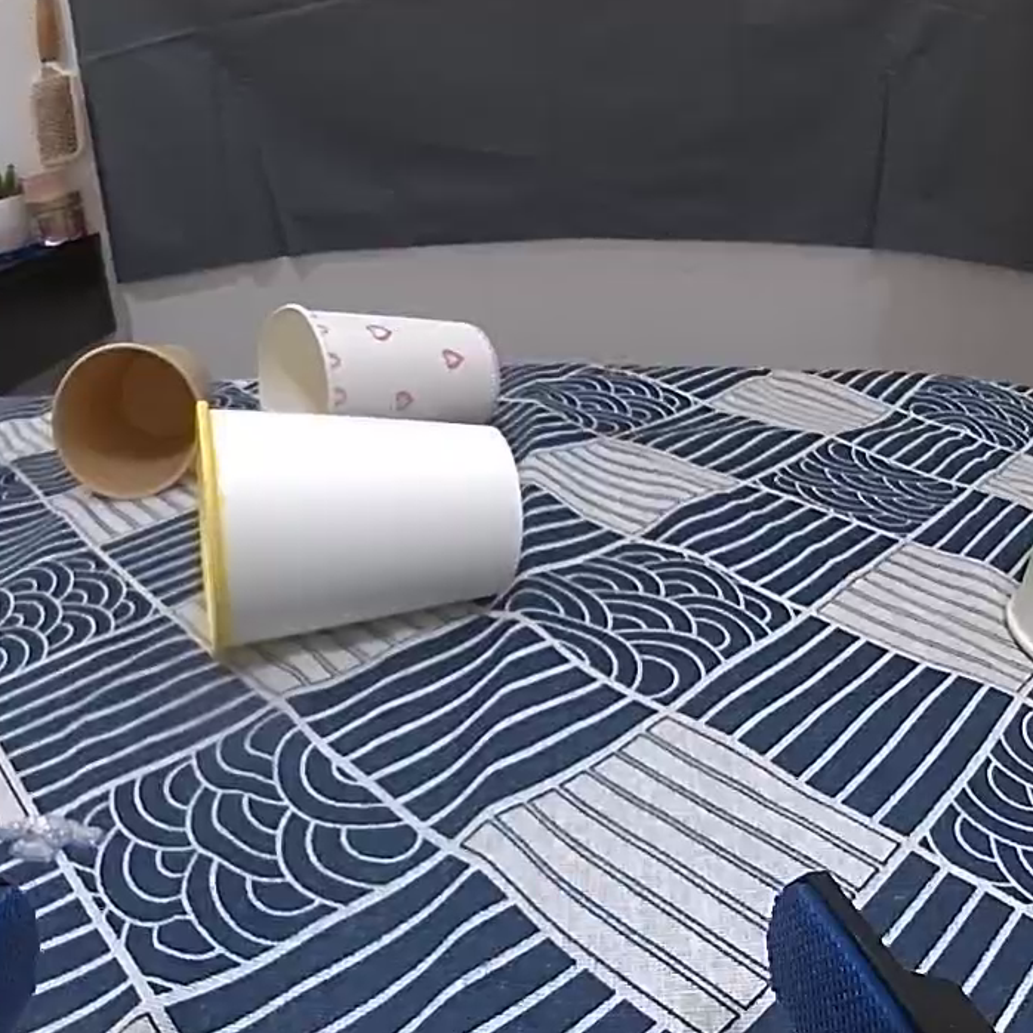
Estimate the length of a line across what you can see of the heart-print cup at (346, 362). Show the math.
Real size ≈ 10.8 cm
Opposite edges: (258, 357), (499, 371)
Size in pixels = √((499 − 258)² + (371 − 357)²) = 241 px
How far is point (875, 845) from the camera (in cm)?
18.0
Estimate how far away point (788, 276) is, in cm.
88.4
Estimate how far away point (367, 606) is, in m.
0.262
